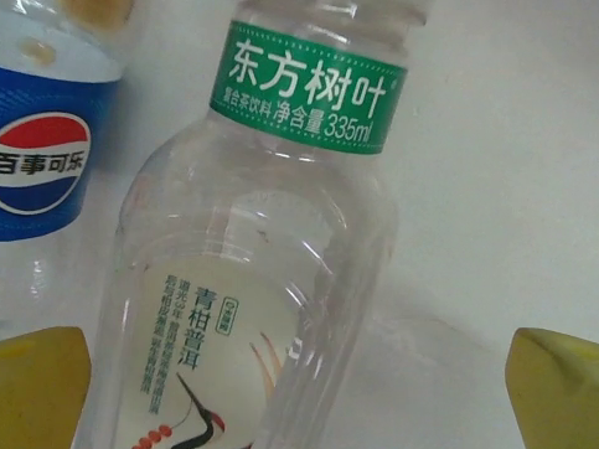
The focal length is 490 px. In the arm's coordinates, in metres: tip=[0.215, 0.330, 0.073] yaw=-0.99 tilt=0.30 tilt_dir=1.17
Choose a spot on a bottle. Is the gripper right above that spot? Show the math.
Bottle: at (257, 231)
Where the gripper would land: (299, 351)
Gap right in the picture ≈ -0.008 m
Gap up in the picture ≈ 0.024 m
Picture right, in the arm's axes = (cos(yaw), sin(yaw)) = (cos(-0.99), sin(-0.99)) = (0.549, -0.836)
Picture up, in the arm's axes = (-sin(yaw), cos(yaw)) = (0.836, 0.549)
Move = gap right * picture right + gap up * picture up = -0.008 * (0.549, -0.836) + 0.024 * (0.836, 0.549) = (0.016, 0.020) m
Target = tip + move = (0.215, 0.330) + (0.016, 0.020) = (0.231, 0.350) m
Distance to move = sqrt(0.016^2 + 0.020^2) = 0.026 m
Lined up (within 0.02 m)? 0.026 >= 0.02, so no
